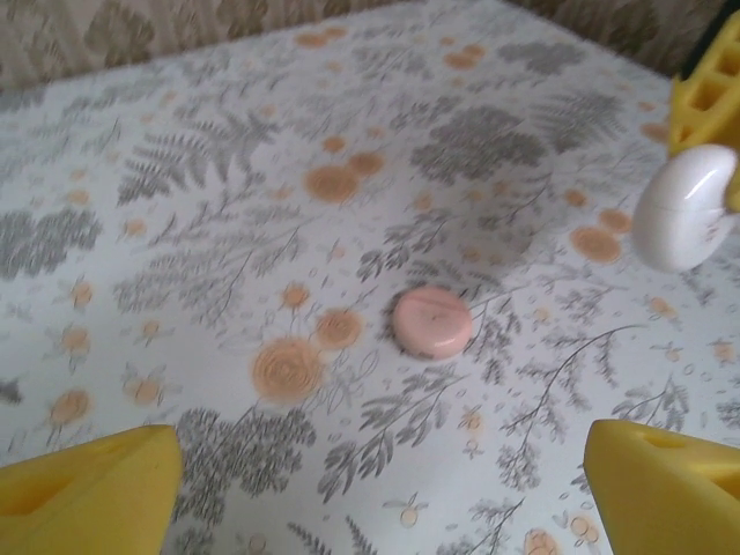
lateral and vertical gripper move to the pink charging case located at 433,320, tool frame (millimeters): 33 right; 71 down
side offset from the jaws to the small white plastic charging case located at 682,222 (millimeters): 106 right
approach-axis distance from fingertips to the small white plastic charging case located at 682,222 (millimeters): 80
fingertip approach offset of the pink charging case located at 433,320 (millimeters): 165
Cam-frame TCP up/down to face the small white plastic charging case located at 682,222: up
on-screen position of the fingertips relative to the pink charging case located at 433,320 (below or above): below
